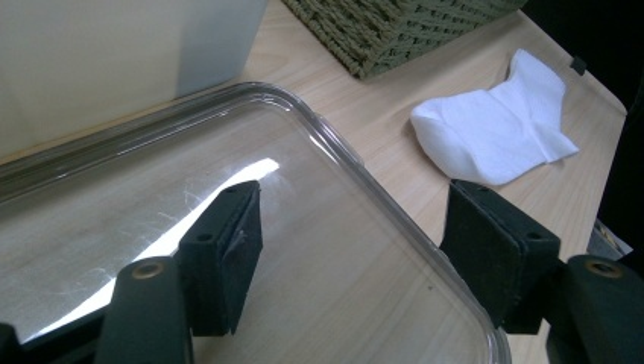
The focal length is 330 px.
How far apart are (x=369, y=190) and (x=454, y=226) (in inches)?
3.61

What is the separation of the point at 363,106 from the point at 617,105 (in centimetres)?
42.3

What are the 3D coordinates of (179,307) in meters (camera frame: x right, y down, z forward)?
(-0.024, 0.021, 0.056)

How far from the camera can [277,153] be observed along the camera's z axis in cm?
17.3

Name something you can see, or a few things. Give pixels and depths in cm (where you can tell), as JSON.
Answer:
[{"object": "white sock", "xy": [492, 129], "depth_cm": 27.2}, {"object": "clear tray", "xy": [342, 143]}, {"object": "cream divided box", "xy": [114, 46], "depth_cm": 11.3}]

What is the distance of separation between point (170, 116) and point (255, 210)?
90 mm

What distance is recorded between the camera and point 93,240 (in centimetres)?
12.1

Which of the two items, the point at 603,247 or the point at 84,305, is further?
the point at 603,247

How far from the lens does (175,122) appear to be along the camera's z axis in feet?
0.518

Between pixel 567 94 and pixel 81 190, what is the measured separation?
1.533 ft

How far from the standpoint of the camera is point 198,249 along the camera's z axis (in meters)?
0.067

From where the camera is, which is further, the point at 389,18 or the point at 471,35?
the point at 471,35

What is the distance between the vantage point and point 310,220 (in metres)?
0.162

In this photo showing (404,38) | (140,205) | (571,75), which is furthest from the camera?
(571,75)

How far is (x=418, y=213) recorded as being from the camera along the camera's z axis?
7.68 inches

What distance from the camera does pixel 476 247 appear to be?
0.084 m

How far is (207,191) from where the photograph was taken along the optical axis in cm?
14.8

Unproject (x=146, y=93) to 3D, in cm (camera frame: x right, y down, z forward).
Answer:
(-7.7, -3.9, 14.4)
